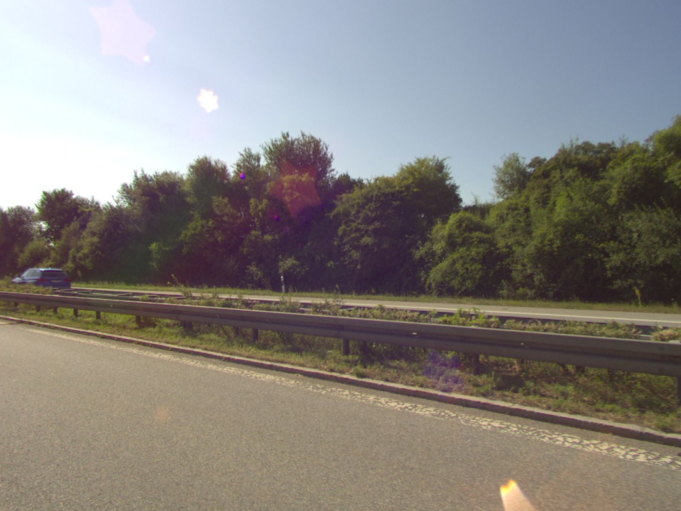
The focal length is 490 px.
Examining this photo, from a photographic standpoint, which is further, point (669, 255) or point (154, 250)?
point (154, 250)

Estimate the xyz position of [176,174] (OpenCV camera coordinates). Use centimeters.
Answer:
(-1449, -693, 4212)

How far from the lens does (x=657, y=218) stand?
18264 mm

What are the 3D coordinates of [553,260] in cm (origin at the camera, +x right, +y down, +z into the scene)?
(823, 20, 1945)

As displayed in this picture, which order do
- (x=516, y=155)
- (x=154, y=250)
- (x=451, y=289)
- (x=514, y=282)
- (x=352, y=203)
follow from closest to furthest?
(x=514, y=282)
(x=451, y=289)
(x=516, y=155)
(x=352, y=203)
(x=154, y=250)

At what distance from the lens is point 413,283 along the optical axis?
2485cm

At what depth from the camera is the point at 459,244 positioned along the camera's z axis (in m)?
23.2

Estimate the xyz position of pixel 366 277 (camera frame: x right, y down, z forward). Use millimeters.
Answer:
(1411, 1171, 26723)

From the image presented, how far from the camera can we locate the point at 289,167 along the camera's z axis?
115 ft

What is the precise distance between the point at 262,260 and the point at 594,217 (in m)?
20.2

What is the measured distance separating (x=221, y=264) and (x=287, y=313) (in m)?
27.7

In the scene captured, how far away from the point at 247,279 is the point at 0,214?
60.3 metres

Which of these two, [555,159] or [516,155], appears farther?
[516,155]

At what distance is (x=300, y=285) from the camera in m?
29.2

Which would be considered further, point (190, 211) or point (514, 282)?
point (190, 211)

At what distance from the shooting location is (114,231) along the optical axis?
144 ft

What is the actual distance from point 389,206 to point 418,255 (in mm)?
5012

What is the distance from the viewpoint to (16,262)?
206ft

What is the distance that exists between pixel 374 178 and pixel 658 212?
15446 millimetres

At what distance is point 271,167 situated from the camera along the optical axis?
1432 inches

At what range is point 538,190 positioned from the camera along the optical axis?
23011 mm

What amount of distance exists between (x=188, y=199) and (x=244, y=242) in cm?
730

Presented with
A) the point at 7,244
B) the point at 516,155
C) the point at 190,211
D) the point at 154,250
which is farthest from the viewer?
the point at 7,244
